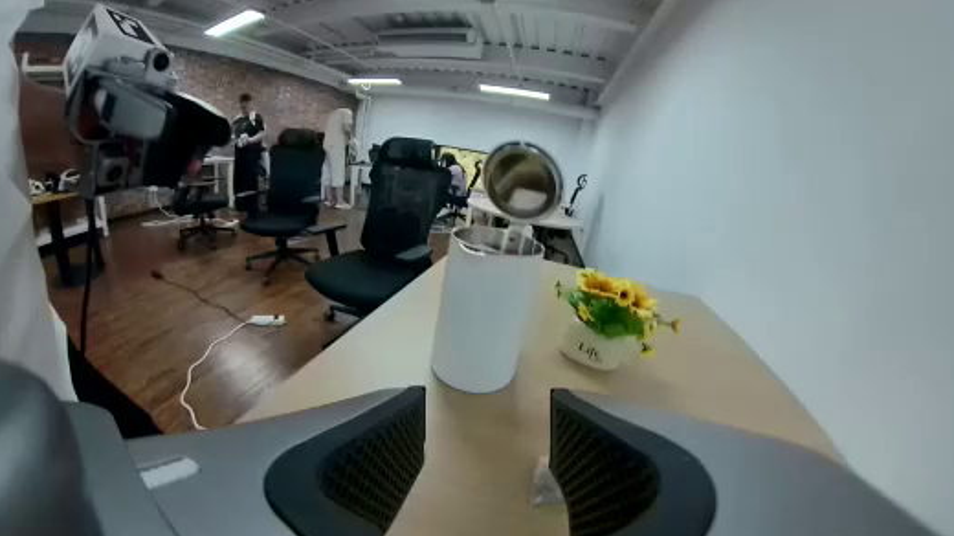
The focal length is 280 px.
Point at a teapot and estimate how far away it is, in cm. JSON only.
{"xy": [485, 316], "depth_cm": 35.6}
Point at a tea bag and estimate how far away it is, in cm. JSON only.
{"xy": [545, 481], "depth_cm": 26.1}
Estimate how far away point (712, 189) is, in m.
1.036
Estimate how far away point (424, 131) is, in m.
5.229
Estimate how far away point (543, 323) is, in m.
0.617
